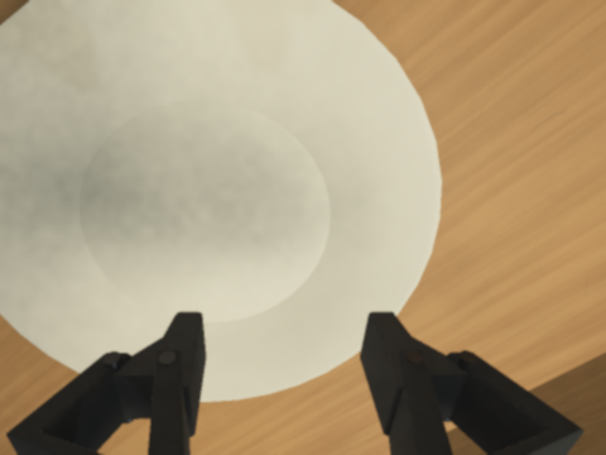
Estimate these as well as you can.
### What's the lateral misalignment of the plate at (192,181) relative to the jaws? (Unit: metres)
Left 0.037 meters

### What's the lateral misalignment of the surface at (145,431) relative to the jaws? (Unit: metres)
Left 0.086 meters

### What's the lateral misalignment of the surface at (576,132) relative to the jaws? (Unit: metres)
Right 0.135 meters

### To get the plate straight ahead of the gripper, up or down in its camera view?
Up

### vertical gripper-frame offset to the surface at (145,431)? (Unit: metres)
Down 0.150 meters

